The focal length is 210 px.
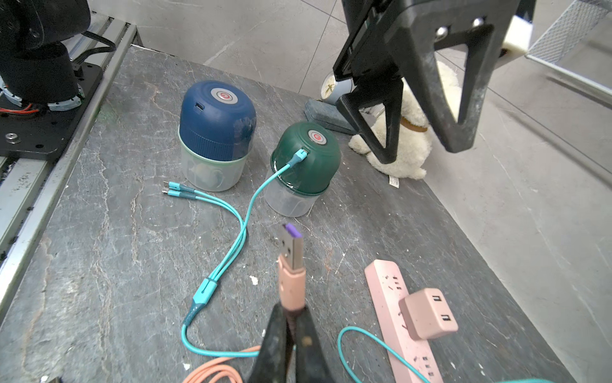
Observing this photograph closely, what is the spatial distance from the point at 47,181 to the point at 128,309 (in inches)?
6.34

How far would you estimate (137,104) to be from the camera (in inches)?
13.42

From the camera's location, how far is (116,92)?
338 millimetres

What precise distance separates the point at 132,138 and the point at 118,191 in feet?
0.291

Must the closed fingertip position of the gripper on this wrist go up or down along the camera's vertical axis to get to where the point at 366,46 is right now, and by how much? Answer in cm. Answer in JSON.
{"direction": "up", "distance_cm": 13.5}

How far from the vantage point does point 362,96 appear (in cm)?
20.2

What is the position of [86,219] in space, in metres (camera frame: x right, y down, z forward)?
(-0.211, 0.026, 0.217)

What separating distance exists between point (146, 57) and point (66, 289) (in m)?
0.426

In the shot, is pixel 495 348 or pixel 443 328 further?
pixel 495 348

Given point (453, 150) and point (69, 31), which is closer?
point (453, 150)

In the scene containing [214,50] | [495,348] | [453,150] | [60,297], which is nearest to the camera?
[453,150]

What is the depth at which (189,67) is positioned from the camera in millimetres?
473

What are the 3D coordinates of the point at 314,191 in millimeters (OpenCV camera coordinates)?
(26, -1, 275)

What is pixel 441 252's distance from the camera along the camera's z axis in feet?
1.384

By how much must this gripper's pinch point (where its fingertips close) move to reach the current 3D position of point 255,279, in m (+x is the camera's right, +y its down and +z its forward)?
(-0.046, 0.044, 0.153)

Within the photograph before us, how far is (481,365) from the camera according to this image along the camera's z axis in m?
0.300

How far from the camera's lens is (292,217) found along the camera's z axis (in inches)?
12.64

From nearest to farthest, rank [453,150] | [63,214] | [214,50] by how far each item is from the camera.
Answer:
[453,150]
[63,214]
[214,50]

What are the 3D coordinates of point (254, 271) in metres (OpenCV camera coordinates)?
(-0.048, 0.087, 0.253)

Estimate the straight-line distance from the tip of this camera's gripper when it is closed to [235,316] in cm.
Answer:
15.3

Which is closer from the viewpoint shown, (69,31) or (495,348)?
(69,31)

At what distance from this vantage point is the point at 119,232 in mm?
222

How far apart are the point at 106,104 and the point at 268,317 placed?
36.1cm

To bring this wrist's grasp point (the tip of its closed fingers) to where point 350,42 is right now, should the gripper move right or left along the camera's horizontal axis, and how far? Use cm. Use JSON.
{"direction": "right", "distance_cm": 3.7}

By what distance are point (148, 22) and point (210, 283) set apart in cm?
58.6

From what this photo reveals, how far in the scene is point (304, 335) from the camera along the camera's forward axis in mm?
72

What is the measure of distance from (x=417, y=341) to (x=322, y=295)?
0.118 metres
